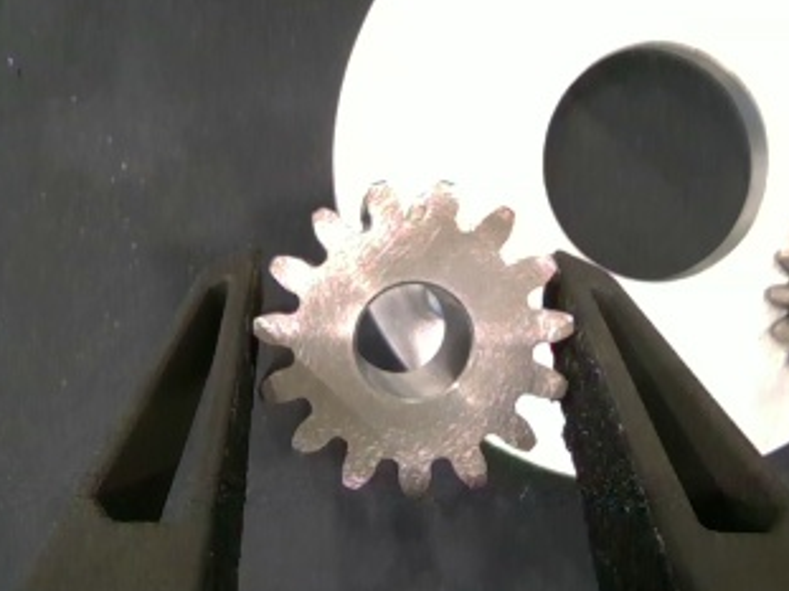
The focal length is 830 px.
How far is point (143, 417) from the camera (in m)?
0.090
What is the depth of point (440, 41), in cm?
17.3
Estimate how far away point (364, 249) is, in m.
0.107
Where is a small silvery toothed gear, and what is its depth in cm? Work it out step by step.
Location: (419, 369)
Endpoints: (391, 190), (435, 460)
Size in the image = √((435 − 391)² + (460 − 190)²) = 274 px
Physical size ≈ 3.6 cm
Depth = focal length × physical size ÷ size in the image = 830 × 3.6 ÷ 274 = 10.9 cm
